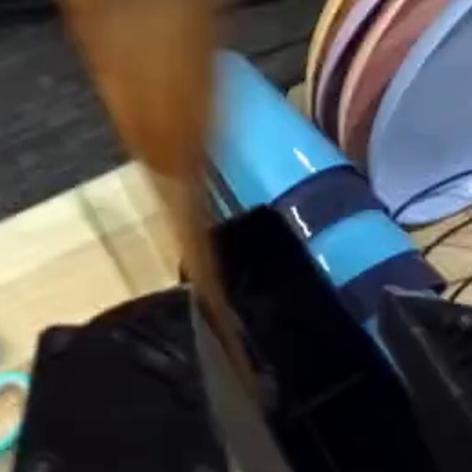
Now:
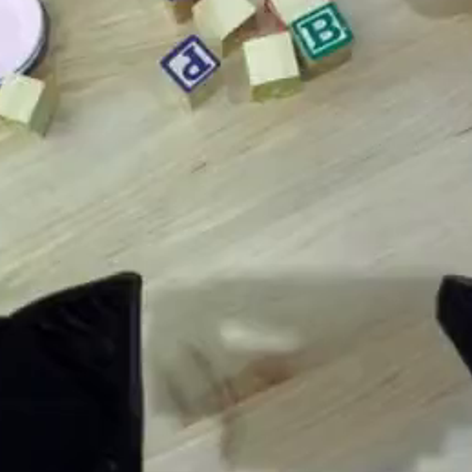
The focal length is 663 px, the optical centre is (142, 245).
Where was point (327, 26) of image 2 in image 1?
out of view
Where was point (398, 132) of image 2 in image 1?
out of view
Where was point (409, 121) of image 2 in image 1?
out of view
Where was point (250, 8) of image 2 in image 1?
out of view
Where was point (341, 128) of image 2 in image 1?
out of view
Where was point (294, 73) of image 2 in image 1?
out of view
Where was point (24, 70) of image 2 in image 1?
out of view
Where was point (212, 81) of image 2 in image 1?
out of view
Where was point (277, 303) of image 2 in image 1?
out of view
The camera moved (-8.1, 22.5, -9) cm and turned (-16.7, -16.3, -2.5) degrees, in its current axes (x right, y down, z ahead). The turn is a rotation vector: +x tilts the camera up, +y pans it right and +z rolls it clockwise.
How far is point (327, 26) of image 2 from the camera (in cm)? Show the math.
In image 1: out of view, so can't triangulate
Depth by eye ≈ 40.9 cm
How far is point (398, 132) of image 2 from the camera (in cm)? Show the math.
In image 1: out of view, so can't triangulate
Depth by eye ≈ 41.9 cm
